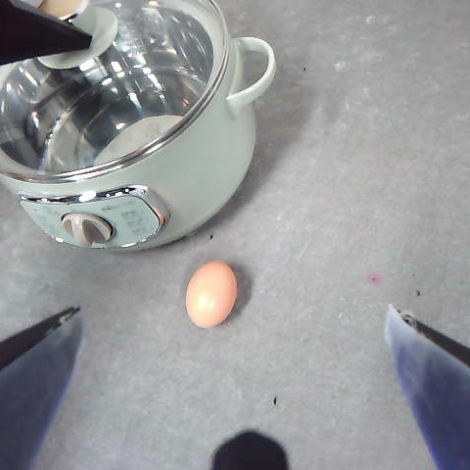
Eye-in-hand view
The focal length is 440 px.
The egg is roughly 43 mm across.
